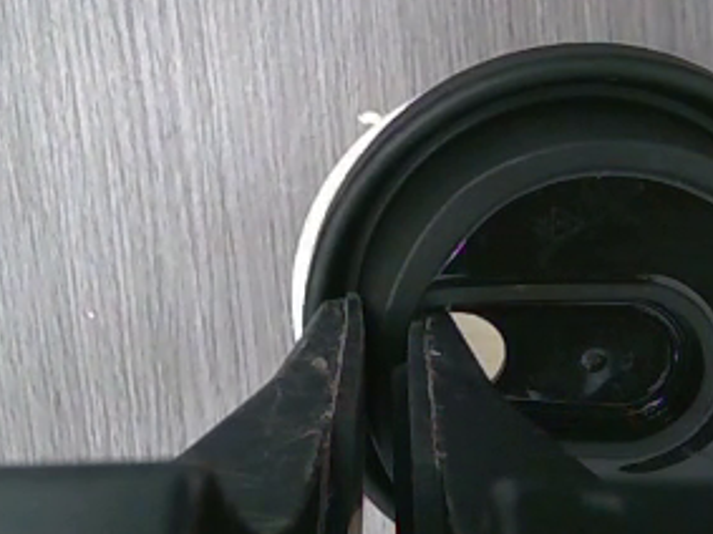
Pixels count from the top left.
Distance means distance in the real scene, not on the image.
So how far is the spot at (553, 96) from the spot at (457, 416)? Answer: I'd say 61 mm.
I want to know how far the spot at (628, 129) is from the camera. Answer: Estimated at 135 mm.
What's the distance from my viewpoint to the spot at (457, 416)? Answer: Around 99 mm.
Is the spot at (346, 502) in excess of 70 mm from the lens? Answer yes or no. Answer: yes
Given the spot at (553, 96) and the spot at (46, 298), return the one farther from the camera. Answer: The spot at (46, 298) sits farther back.
